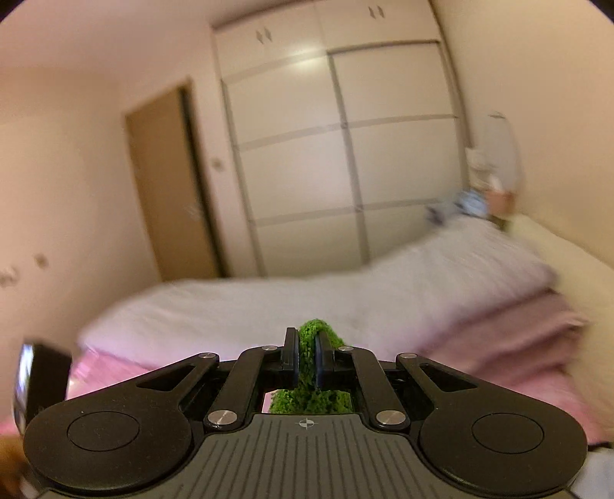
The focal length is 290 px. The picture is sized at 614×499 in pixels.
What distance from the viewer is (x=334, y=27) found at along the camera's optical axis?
1.56 metres

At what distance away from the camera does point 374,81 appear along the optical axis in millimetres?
1671

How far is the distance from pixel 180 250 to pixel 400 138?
80.62 inches

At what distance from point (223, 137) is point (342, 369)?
7.571 ft

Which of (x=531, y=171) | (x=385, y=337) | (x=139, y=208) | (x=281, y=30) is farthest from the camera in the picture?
(x=139, y=208)

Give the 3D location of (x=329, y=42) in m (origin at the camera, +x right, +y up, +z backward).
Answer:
(0.175, 1.638, -1.617)

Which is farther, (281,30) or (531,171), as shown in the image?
(281,30)

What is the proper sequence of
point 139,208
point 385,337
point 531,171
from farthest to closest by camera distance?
point 139,208 > point 531,171 > point 385,337

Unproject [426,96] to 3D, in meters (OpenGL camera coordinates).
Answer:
(0.851, 1.198, -1.630)

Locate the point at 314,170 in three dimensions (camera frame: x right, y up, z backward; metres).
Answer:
(0.063, 0.702, -1.998)

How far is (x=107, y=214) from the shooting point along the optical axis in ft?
6.61

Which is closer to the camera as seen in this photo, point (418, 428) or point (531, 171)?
point (418, 428)

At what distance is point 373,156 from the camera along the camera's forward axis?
1874 millimetres

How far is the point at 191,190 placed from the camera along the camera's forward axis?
2177 mm

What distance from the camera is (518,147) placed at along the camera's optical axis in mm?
1048

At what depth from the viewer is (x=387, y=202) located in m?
1.97

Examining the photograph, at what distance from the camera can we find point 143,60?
1835 millimetres

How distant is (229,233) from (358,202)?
1.07 meters

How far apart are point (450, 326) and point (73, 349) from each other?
2.40 metres

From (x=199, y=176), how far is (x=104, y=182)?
901 millimetres

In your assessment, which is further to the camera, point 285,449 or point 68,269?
point 68,269

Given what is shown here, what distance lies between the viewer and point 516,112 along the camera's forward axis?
3.191 feet

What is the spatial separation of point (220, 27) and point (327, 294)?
2321mm
